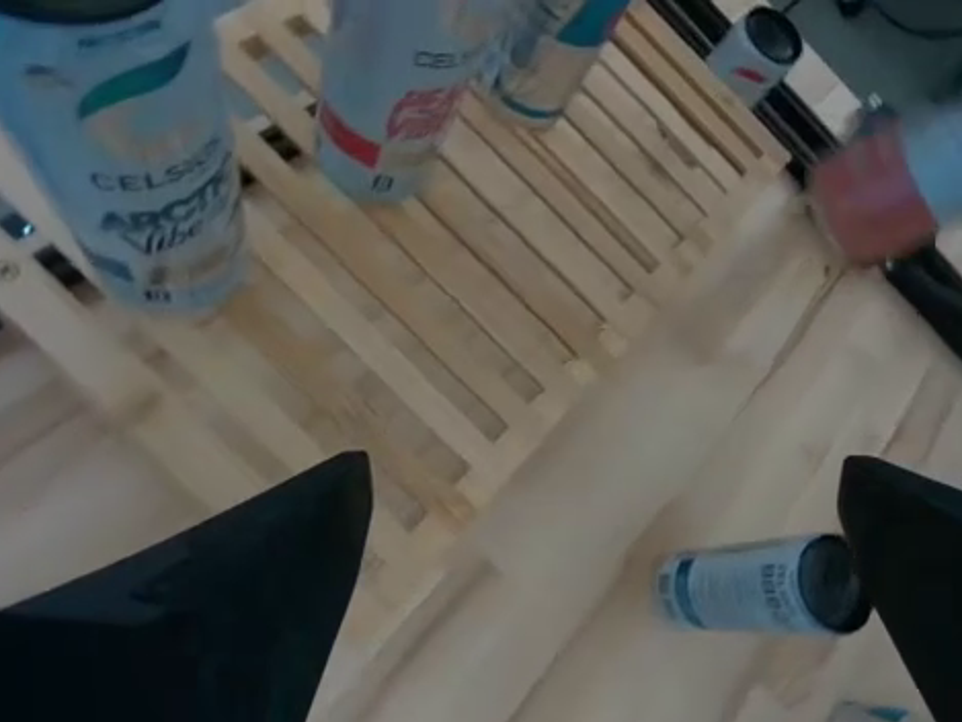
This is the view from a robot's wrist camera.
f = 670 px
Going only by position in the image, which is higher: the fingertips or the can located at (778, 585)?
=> the fingertips
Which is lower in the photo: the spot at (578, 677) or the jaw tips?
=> the spot at (578, 677)
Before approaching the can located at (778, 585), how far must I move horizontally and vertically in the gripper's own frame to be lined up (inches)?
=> right: 4.4 in and down: 7.2 in
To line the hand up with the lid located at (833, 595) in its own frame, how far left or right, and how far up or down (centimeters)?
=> right: 14.0 cm and down: 18.6 cm
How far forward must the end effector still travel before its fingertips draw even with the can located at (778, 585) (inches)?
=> approx. 8.5 in
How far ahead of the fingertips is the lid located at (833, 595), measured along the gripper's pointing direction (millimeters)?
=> approx. 209 mm
